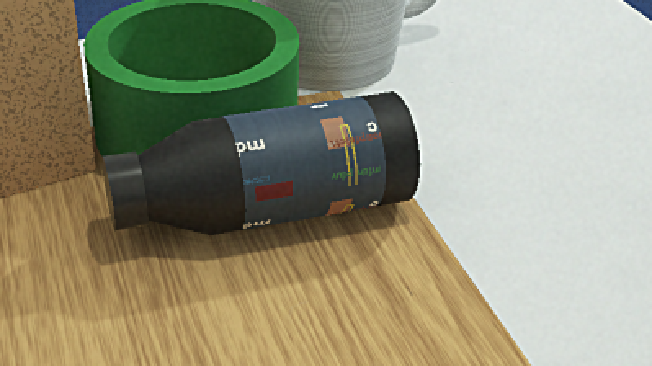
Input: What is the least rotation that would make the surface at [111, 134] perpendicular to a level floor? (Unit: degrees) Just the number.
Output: 0
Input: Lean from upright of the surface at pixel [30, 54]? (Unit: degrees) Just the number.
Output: 0
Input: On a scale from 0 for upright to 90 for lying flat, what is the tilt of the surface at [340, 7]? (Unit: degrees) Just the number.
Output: 2
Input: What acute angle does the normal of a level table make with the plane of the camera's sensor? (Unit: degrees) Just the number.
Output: 35
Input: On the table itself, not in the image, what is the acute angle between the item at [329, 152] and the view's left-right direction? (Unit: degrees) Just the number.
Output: 19
